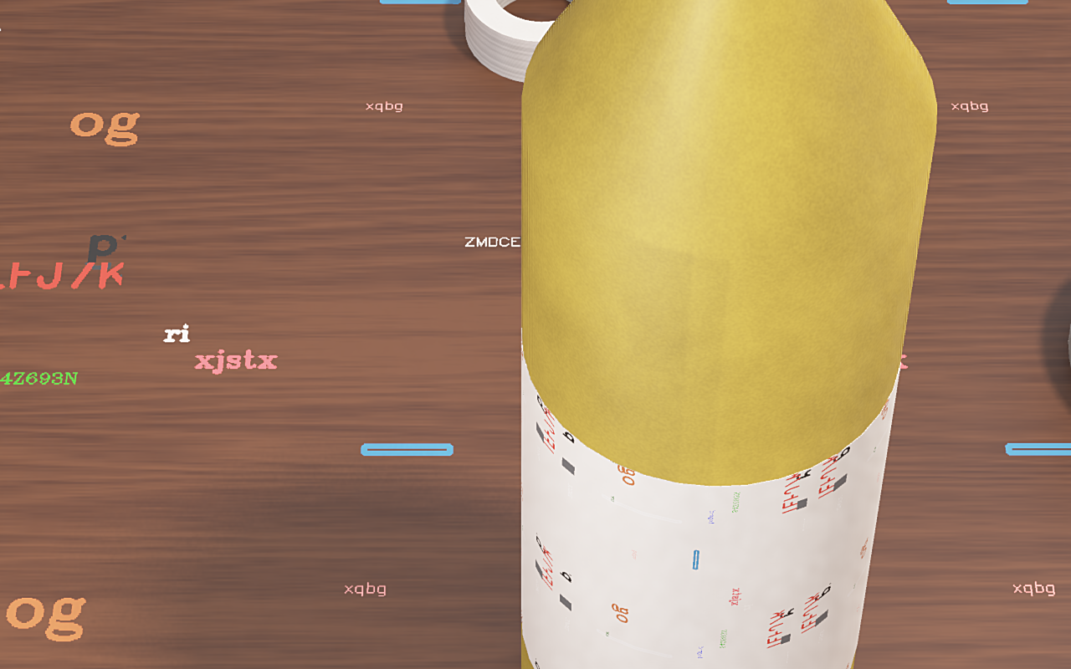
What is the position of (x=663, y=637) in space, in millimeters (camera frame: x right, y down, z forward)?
(31, 72, 716)

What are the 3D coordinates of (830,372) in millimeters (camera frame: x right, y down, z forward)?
(64, 8, 647)

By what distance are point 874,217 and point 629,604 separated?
138 millimetres

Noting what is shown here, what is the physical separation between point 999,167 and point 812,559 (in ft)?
0.90

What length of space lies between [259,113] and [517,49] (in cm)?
8.4

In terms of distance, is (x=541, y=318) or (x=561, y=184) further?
(x=541, y=318)

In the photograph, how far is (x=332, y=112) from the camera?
0.95 metres

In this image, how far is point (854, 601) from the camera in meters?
0.74

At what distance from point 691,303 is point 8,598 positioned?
29.1cm

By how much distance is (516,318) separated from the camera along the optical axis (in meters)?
0.90

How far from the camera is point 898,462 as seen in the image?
2.843 feet

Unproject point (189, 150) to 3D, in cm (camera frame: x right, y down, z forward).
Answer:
(-10.9, -5.8, 94.4)

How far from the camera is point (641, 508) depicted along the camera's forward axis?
0.68 meters

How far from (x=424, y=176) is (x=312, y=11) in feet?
0.27

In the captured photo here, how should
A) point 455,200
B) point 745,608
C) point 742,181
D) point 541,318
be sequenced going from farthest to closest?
point 455,200 > point 745,608 > point 541,318 > point 742,181

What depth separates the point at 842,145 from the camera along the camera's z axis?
0.60 m

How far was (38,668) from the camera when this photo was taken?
820 millimetres

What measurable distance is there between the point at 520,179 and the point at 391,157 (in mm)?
42

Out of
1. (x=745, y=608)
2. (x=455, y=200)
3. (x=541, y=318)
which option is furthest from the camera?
(x=455, y=200)

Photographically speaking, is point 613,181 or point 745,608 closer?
point 613,181

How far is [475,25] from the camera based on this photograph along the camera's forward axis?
3.149 ft

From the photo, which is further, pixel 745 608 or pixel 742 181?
pixel 745 608

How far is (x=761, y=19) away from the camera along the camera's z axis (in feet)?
1.93
